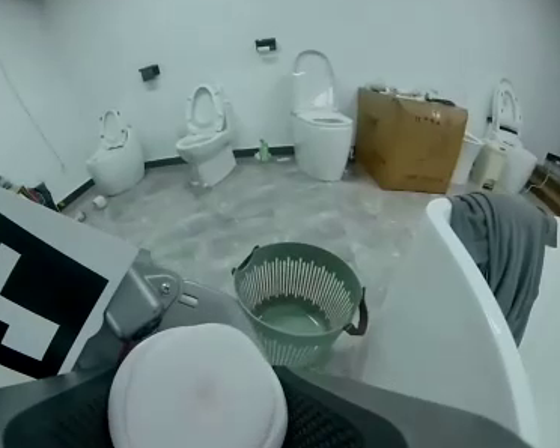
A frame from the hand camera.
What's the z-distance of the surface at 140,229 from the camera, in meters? 1.34 metres
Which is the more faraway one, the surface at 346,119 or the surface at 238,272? the surface at 346,119
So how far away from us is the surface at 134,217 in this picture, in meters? 1.47 metres
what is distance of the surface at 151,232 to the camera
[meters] 1.30 metres
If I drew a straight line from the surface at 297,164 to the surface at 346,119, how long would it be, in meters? 0.59 metres
